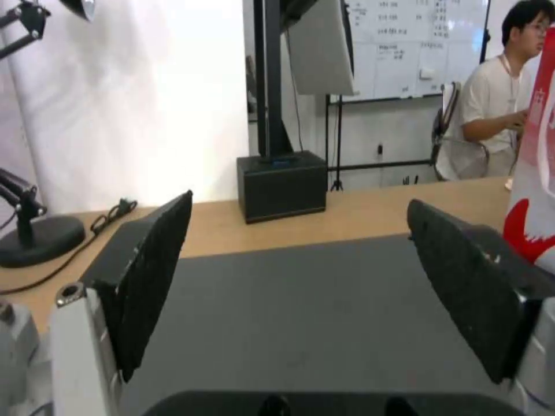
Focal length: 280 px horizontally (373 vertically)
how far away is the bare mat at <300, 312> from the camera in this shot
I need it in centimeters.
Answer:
40.4 centimeters
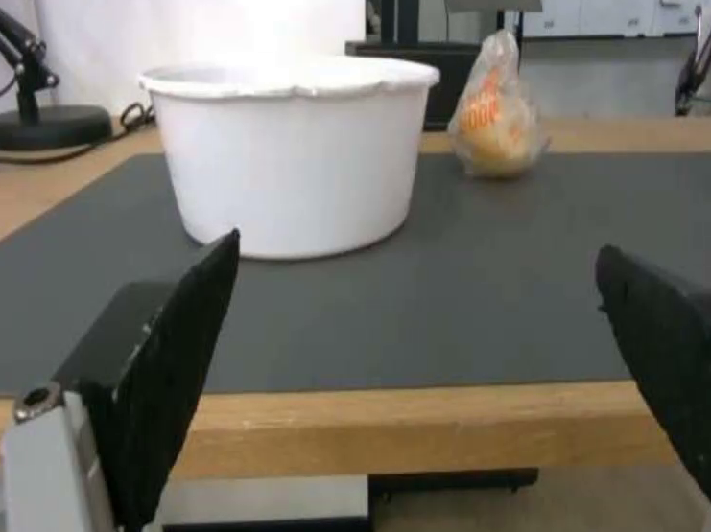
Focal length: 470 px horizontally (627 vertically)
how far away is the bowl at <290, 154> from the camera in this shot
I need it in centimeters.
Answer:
30.1 centimeters
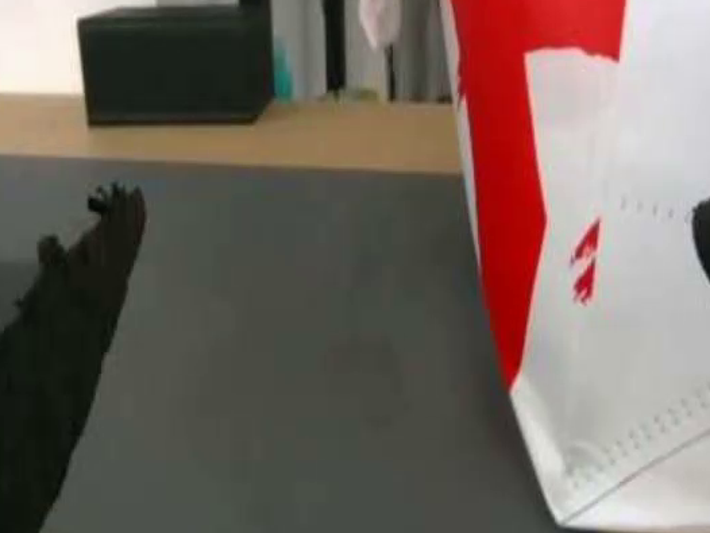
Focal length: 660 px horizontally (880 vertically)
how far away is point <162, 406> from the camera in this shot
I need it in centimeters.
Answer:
32.8 centimeters
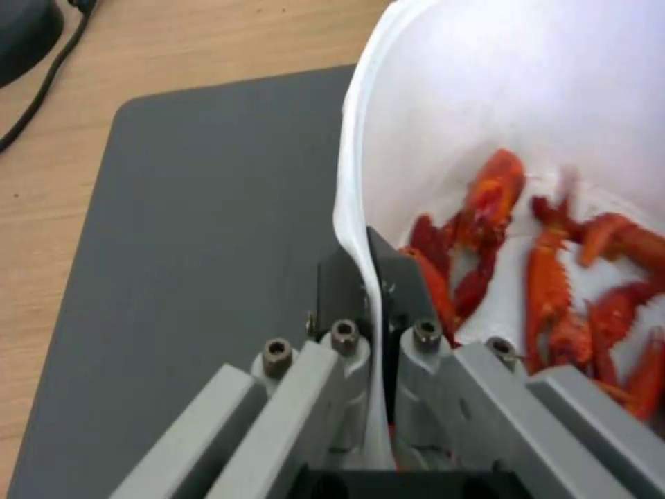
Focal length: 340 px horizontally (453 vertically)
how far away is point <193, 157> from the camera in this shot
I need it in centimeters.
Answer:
25.6 centimeters
